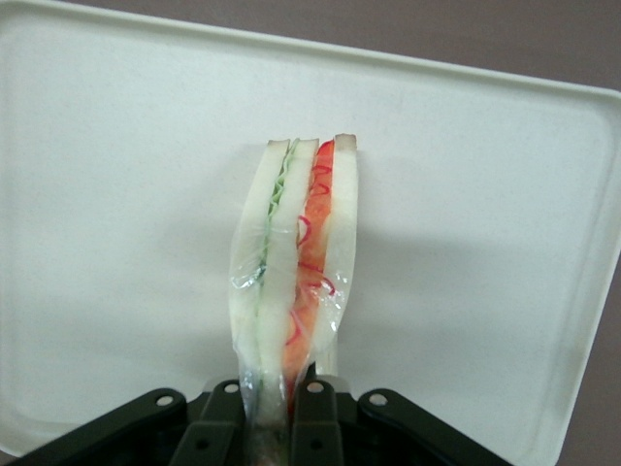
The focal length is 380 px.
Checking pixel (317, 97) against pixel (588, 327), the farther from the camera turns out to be pixel (588, 327).
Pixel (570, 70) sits 21.5 cm from the camera.
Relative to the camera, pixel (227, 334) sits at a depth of 23.6 cm.
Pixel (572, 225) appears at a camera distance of 23.4 cm.
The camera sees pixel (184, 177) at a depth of 21.6 cm.
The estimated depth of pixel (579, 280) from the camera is 24.1 cm.
